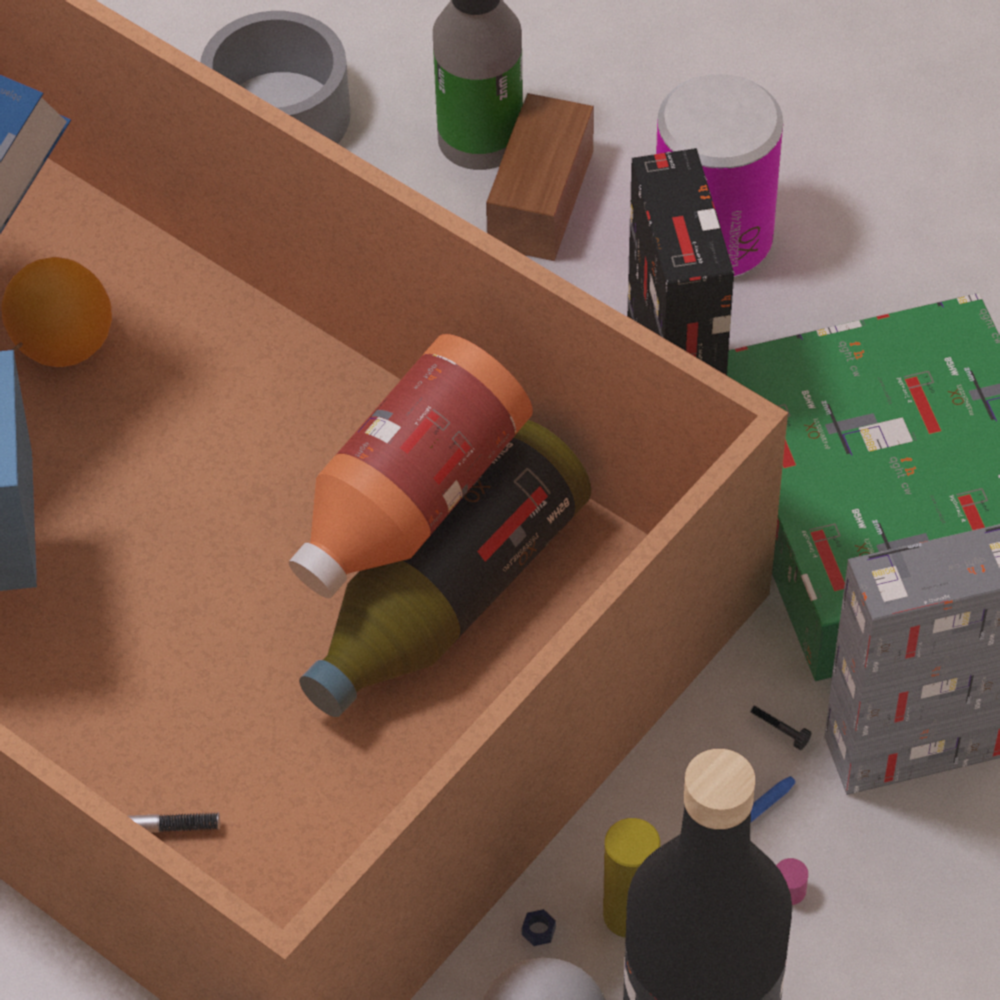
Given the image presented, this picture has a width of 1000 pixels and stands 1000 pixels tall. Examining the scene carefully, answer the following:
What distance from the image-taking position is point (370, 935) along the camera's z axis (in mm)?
1470

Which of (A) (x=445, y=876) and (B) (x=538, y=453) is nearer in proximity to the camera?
(A) (x=445, y=876)

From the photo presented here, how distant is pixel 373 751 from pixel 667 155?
1.201ft

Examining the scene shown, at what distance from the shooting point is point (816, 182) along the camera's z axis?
189.1cm

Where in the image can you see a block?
(541, 175)

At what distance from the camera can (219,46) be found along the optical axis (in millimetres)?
1902

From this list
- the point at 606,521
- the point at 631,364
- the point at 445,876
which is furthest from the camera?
the point at 606,521

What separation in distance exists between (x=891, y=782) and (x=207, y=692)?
37.9cm

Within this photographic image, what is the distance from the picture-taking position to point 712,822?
129.6 centimetres

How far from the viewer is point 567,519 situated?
5.591 feet

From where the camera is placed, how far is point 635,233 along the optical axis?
1.702 metres

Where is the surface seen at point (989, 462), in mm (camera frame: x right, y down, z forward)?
(274, -21, 1692)

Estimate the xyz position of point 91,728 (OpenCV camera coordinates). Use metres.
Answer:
(-0.225, 0.126, 1.664)

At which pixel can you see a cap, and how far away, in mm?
[795,878], 1584 mm

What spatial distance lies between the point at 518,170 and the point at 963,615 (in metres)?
0.474

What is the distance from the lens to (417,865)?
1.473 metres

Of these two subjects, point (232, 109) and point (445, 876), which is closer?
point (445, 876)

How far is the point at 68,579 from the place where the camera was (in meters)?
1.722

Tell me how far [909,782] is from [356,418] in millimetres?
395
